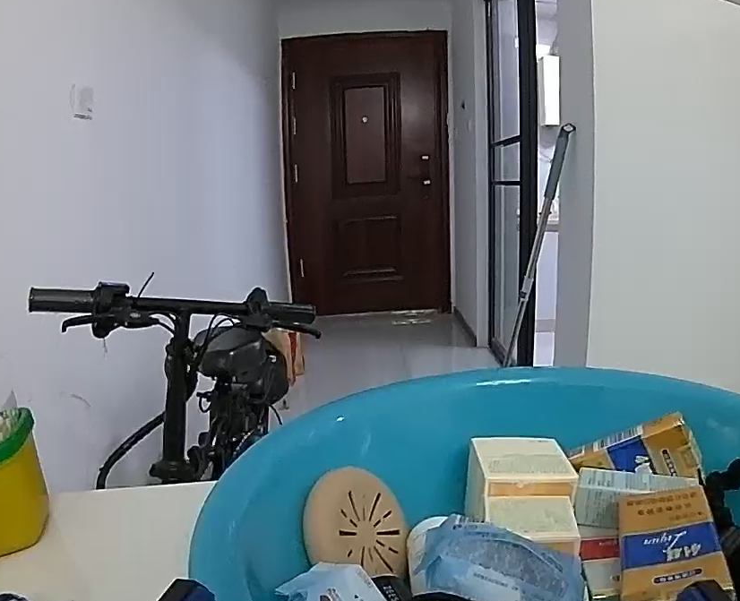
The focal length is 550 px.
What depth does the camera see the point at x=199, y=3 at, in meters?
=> 1.92
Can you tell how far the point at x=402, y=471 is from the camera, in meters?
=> 0.34
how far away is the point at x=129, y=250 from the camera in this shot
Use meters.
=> 1.44
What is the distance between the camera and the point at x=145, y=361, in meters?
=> 1.50
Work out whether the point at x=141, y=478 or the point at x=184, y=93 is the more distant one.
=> point at x=184, y=93
